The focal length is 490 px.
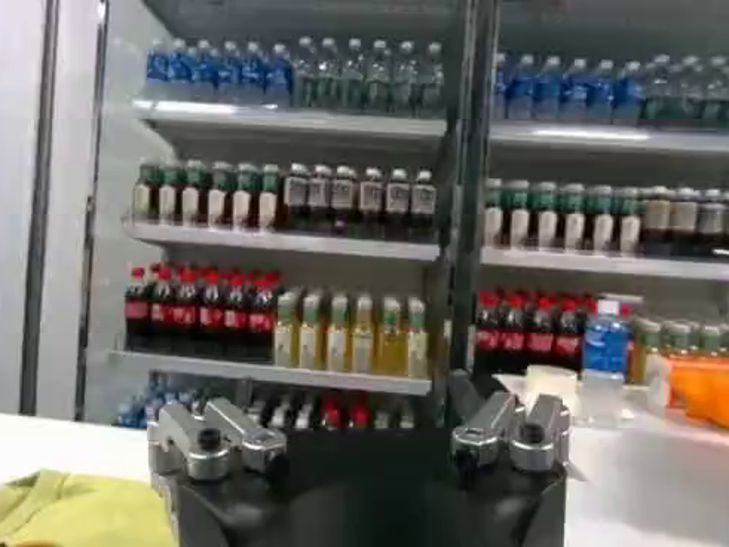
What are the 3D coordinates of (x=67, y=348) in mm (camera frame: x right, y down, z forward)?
(-1221, 307, 1949)

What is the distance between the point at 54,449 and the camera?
0.536m

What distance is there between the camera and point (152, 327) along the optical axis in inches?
53.40

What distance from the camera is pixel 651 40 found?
4.853 ft

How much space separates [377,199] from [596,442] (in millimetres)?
836

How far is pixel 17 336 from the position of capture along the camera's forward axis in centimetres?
195.8

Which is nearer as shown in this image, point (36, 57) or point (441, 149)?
point (441, 149)

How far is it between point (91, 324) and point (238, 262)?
0.508 m

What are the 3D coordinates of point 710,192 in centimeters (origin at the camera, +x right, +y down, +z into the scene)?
(93.2, -21.8, 136.1)

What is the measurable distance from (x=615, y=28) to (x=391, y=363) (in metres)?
1.160

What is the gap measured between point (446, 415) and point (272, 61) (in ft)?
3.549

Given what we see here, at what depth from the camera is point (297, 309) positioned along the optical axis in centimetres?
138.5

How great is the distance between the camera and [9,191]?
1.978 m

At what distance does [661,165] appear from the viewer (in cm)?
148.2

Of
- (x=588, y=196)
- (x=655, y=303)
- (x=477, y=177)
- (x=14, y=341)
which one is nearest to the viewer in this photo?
(x=477, y=177)

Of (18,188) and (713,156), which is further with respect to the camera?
(18,188)

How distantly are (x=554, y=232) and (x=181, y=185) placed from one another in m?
1.046

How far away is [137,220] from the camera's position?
1374 millimetres

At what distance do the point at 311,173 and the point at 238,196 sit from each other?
0.214m

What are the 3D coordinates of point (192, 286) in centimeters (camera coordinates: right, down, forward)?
(-48.7, 3.6, 136.5)

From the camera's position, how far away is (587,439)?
2.453 feet

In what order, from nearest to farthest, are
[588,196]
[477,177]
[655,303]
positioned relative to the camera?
1. [477,177]
2. [588,196]
3. [655,303]
